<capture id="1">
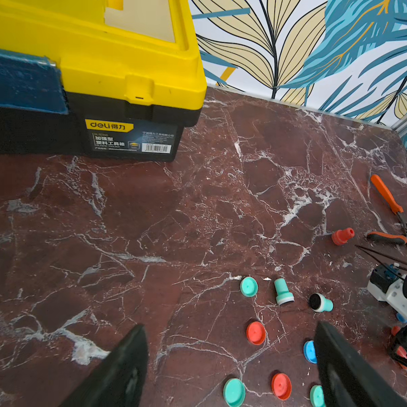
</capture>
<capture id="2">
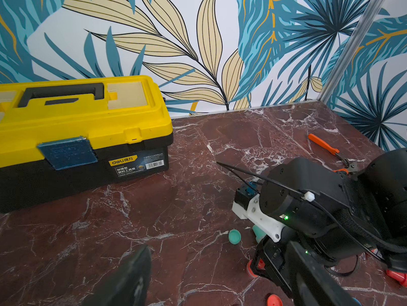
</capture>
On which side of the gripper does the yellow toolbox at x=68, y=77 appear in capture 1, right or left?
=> Left.
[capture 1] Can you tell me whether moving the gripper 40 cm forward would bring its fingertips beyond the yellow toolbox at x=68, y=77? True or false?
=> True.
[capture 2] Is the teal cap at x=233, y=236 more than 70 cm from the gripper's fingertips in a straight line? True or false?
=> False.
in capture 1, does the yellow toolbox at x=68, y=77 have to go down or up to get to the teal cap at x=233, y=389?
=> Down.
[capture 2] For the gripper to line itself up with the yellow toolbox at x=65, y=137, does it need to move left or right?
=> Left.
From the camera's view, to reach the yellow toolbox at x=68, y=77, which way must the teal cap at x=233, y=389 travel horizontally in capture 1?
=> Left.
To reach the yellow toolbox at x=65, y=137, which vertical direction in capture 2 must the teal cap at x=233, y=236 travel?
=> Up.
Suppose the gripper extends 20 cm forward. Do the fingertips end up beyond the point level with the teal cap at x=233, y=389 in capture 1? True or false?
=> True.
